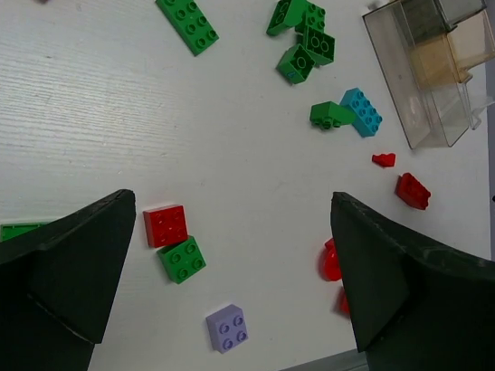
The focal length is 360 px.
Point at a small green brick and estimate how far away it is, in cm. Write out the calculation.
Position in the image: (296, 65)
Edges: (285, 53), (308, 76)
Size in the image = √((308 - 285)² + (76 - 53)²) = 33 px
True size ≈ 3.8 cm
Depth = focal length × true size / size in the image = 360 × 3.8 / 33 = 41.5 cm
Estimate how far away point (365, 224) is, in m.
0.106
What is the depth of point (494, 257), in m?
0.716
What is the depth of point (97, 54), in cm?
30.5
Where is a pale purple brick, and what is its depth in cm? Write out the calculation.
Position in the image: (227, 327)
Edges: (209, 333), (245, 324)
Size in the image = √((245 - 209)² + (333 - 324)²) = 37 px
True size ≈ 3.6 cm
Depth = focal length × true size / size in the image = 360 × 3.6 / 37 = 35.0 cm
